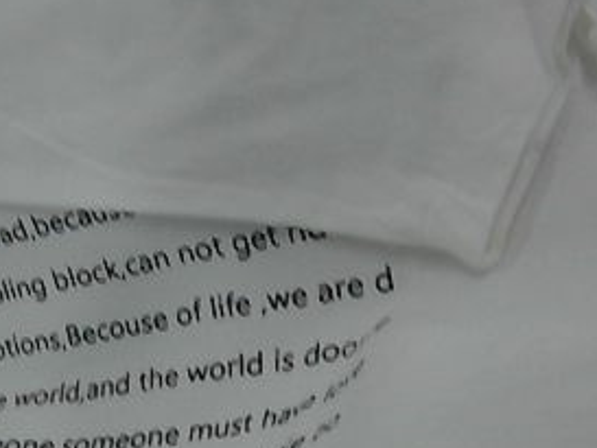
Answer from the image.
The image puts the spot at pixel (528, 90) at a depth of 0.25 metres.
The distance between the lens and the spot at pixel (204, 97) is 0.26 metres.
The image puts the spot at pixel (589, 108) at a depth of 0.25 metres.
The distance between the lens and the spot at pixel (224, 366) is 0.25 metres.
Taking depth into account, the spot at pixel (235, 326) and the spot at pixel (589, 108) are 0.10 metres apart.
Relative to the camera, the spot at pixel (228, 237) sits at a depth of 0.26 metres.
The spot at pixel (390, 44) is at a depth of 0.26 metres.
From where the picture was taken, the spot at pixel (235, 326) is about 0.25 metres away.
